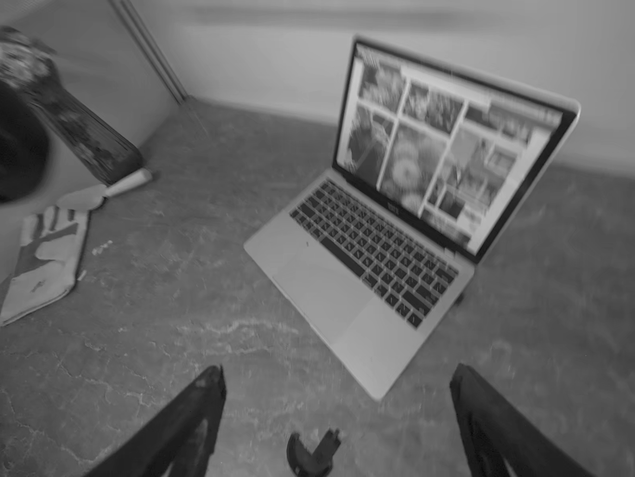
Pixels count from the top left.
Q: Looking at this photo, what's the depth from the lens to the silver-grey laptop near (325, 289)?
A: 397 millimeters
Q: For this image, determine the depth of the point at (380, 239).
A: 415 millimeters
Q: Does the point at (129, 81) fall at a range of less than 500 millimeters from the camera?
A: nope
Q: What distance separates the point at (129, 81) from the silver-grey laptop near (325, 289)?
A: 713 millimeters
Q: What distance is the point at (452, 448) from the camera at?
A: 284 millimeters
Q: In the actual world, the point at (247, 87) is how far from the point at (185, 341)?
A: 553 millimeters
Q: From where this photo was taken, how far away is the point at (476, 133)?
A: 298 millimeters
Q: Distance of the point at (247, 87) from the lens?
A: 667 millimeters
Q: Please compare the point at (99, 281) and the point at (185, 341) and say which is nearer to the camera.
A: the point at (185, 341)
